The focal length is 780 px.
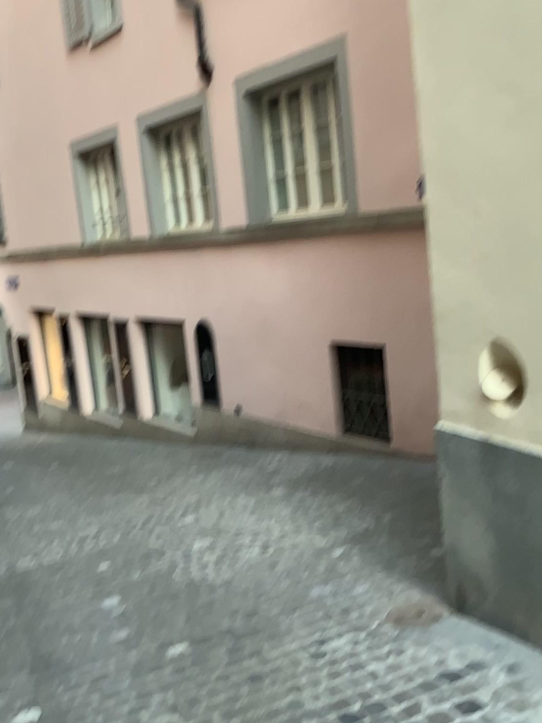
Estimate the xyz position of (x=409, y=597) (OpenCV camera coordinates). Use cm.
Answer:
(67, 115, 381)

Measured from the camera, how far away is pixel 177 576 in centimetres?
467

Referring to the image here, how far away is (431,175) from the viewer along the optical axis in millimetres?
3295

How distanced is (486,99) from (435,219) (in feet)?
1.78

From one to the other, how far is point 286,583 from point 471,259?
210 cm

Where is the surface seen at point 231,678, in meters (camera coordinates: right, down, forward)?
(-0.17, 1.34, 3.32)

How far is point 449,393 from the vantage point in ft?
11.2

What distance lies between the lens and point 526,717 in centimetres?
267

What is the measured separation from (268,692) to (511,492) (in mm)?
1274

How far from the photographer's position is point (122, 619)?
4163 millimetres

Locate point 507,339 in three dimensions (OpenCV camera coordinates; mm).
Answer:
(937, -87, 3096)

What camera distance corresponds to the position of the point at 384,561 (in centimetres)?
436

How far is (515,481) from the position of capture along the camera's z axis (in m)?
3.16

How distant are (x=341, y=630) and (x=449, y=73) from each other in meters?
2.46

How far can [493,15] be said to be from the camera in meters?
2.85

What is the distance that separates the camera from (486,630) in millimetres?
3384
